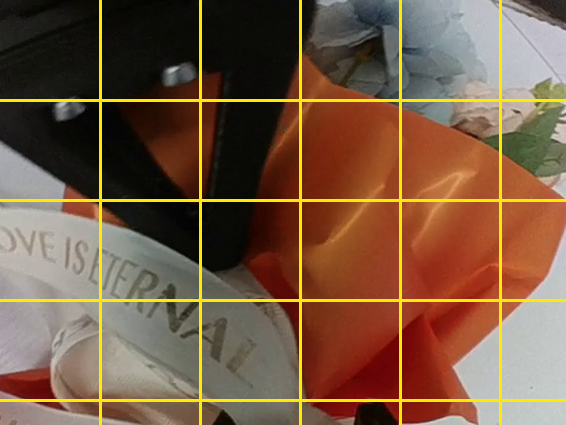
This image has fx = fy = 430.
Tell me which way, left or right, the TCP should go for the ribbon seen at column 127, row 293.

left

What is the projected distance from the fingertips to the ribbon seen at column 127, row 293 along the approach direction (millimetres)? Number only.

11

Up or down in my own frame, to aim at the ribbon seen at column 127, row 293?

up

